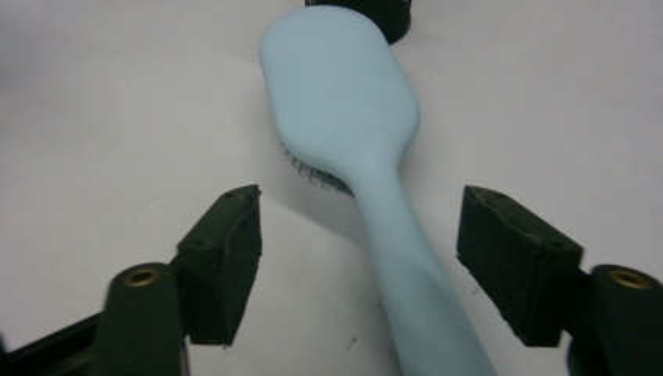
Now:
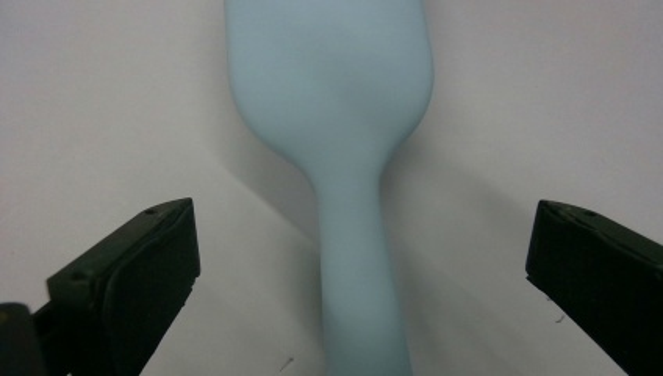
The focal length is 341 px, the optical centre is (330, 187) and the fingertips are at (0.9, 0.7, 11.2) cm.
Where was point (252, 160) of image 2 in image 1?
[287, 188]
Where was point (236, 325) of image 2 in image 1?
[299, 317]
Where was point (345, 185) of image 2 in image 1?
[371, 174]
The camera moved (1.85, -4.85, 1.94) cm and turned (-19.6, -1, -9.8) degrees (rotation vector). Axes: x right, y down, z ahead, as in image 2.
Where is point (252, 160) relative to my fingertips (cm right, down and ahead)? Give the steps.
In image 1: (287, 188)
Lens distortion: small
Without the rotation = (287, 188) rotated by (19.6, 1, 9.8) degrees = (301, 60)
Parallax in y = 60 - 160 = -100 px
Pixels from centre = 60 - 187 = -127 px
Depth = (focal length * move down - pixels from centre * move ahead) / parallax = (341 * (-4.85) - (-127) * 1.94) / (-100) = (-1653.85 - (-246.38)) / (-100) = -1407.47 / (-100) = 14.1 cm
Right of the camera = (x - centre x) * depth / focal length = (252 - 330) * 14.1 / 341 = -3.2 cm
Down from the camera = (y - centre y) * depth / focal length = (160 - 187) * 14.1 / 341 = -1.1 cm
Offset = (right, down, depth) - fingertips = (-3.2, -1.1, 14.1) - (0.9, 0.7, 11.2) = (-4.1, -1.8, 2.9) cm
If I closed now, would that point be between the fingertips? no
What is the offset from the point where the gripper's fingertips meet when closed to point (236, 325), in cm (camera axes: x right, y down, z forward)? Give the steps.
In image 1: (299, 317)
Lens distortion: small
Without the rotation = (299, 317) rotated by (19.6, 1, 9.8) degrees = (296, 189)
Parallax in y = 189 - 325 = -136 px
Pixels from centre = 189 - 187 = 2 px
Depth = (focal length * move down - pixels from centre * move ahead) / parallax = (341 * (-4.85) - 2 * 1.94) / (-136) = (-1653.85 - 3.88) / (-136) = -1657.73 / (-136) = 12.2 cm
Right of the camera = (x - centre x) * depth / focal length = (236 - 330) * 12.2 / 341 = -3.4 cm
Down from the camera = (y - centre y) * depth / focal length = (325 - 187) * 12.2 / 341 = 4.9 cm
Offset = (right, down, depth) - fingertips = (-3.4, 4.9, 12.2) - (0.9, 0.7, 11.2) = (-4.3, 4.2, 1.0) cm
If I closed now, would that point be between the fingertips? no
